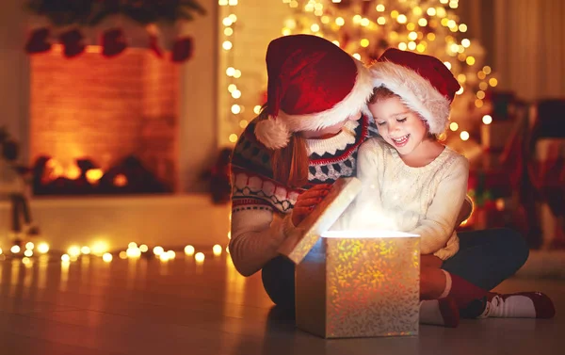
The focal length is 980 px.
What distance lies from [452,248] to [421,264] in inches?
4.9

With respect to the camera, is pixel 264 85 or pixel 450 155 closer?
pixel 450 155

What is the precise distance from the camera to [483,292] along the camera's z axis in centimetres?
248

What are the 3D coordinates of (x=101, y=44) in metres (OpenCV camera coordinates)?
(-0.91, -0.67, 4.90)

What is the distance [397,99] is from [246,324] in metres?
0.67

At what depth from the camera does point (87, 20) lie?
4.89 meters

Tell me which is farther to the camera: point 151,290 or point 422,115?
point 151,290

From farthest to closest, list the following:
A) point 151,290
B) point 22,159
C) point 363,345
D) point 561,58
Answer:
point 561,58 > point 22,159 > point 151,290 > point 363,345

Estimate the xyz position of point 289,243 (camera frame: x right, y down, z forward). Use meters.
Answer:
(0.02, 0.14, 2.13)

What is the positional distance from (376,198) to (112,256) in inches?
85.8

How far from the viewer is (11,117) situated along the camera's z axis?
477 cm

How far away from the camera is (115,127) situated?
567 centimetres

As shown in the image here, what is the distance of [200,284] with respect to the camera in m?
3.30

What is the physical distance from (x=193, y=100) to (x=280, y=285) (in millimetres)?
2875

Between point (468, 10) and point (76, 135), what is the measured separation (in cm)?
284

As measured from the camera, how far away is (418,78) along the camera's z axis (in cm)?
232

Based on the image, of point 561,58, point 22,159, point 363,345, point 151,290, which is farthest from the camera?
point 561,58

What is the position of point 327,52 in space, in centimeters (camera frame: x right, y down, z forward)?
(11, -30, 236)

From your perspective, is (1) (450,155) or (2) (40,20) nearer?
(1) (450,155)

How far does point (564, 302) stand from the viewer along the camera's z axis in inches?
114

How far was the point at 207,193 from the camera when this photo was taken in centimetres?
529

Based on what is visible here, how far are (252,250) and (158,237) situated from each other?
2.57m

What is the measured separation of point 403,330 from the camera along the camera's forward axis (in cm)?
222
